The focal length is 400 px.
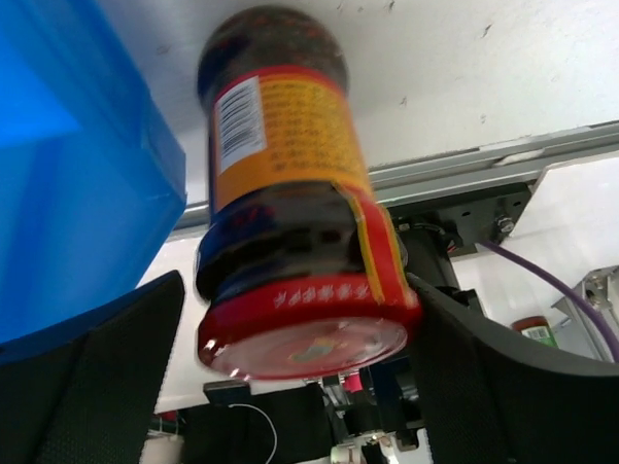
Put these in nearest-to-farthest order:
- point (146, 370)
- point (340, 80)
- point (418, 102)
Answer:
point (146, 370)
point (340, 80)
point (418, 102)

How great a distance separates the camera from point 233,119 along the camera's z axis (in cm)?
13.5

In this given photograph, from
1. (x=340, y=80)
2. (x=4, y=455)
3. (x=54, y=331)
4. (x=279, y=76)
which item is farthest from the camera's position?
(x=340, y=80)

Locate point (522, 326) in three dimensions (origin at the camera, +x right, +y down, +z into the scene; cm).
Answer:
(31.1, 13.8, 58.3)

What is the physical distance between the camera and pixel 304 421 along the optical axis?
2.614 ft

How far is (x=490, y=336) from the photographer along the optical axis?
0.087 meters

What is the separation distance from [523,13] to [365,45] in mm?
74

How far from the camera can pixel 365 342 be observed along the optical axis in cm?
11.4

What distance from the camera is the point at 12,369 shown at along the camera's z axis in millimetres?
66

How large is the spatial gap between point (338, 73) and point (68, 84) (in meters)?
0.094

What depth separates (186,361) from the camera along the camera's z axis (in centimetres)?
54.4

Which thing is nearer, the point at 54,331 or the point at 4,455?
the point at 4,455

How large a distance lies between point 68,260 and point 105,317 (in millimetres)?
79

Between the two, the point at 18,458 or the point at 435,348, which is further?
the point at 435,348

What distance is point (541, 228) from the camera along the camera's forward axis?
370 millimetres

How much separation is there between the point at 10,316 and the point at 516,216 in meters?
0.344

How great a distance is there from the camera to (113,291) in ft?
0.504

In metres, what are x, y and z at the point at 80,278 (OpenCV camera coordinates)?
(-0.090, 0.018, 0.157)

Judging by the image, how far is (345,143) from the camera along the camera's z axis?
0.132 m

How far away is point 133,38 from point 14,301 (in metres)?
0.116

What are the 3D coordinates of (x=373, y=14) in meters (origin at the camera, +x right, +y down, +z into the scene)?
(0.028, -0.094, 0.175)

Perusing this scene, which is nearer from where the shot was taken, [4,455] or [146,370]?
[4,455]

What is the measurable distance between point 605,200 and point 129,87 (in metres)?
0.375
